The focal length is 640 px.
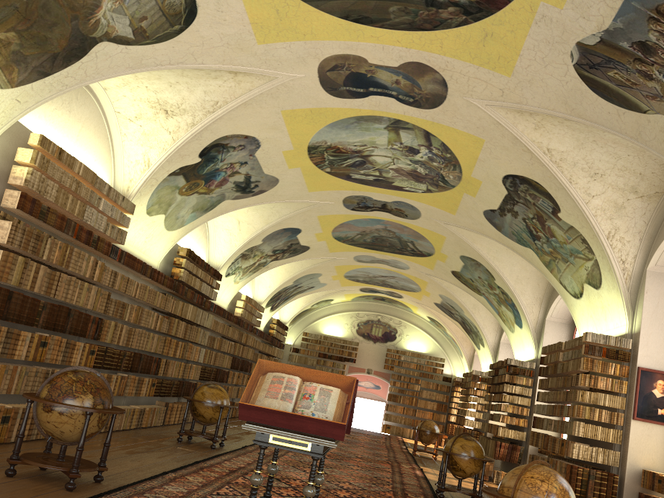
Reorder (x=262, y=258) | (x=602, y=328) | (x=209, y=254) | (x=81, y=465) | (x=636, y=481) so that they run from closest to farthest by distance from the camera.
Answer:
(x=81, y=465)
(x=636, y=481)
(x=602, y=328)
(x=209, y=254)
(x=262, y=258)

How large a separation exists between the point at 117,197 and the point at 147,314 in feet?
12.1

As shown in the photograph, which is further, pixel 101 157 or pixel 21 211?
pixel 101 157

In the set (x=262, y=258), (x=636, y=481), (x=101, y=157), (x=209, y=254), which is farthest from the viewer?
(x=262, y=258)

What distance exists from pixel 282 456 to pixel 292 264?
13726 mm

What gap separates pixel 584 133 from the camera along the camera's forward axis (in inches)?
444

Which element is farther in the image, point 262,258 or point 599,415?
point 262,258

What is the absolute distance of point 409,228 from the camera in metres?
21.3

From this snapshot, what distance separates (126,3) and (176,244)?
392 inches

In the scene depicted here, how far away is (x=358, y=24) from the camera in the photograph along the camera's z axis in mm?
10334

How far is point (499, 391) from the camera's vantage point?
2062 centimetres

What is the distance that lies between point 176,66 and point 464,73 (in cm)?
491

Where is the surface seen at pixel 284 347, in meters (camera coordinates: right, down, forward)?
(-2.72, 5.61, 36.38)

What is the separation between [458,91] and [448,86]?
23 centimetres

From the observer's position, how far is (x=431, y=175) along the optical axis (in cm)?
1597

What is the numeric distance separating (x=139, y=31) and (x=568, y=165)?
7.95 m

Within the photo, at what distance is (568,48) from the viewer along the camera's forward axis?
906 centimetres

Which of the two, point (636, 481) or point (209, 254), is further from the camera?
point (209, 254)

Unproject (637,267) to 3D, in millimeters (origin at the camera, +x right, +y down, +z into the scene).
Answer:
(6077, 376, 12815)

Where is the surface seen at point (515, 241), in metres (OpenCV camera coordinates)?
(4.83, -0.19, 16.90)

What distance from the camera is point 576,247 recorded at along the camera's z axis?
14.0 metres

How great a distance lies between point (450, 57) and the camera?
1062 cm

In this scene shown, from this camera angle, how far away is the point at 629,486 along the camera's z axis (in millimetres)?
11760
